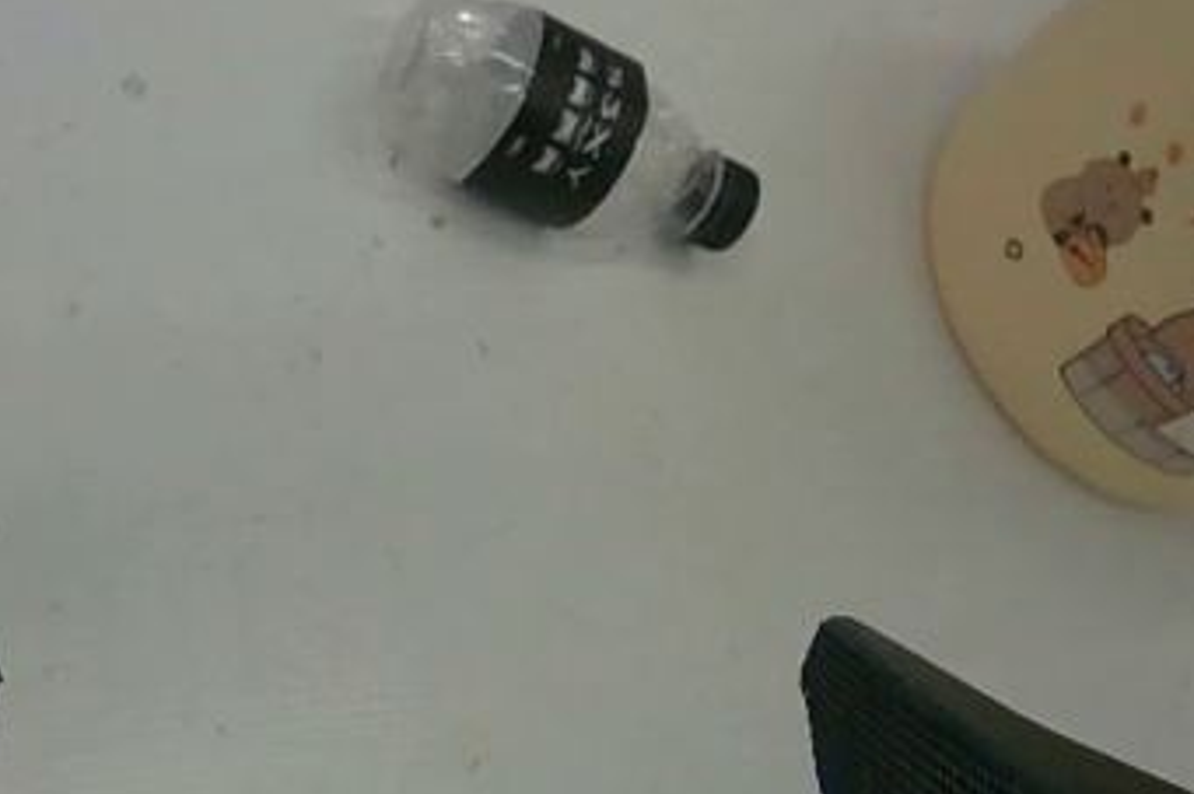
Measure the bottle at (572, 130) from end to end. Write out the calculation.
True size ≈ 13.6 cm
Edges: (389, 56), (755, 205)
Size in pixels = √((755 - 389)² + (205 - 56)²) = 395 px
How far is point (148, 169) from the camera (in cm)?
43.0
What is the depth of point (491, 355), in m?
0.455
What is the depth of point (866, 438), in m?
0.505
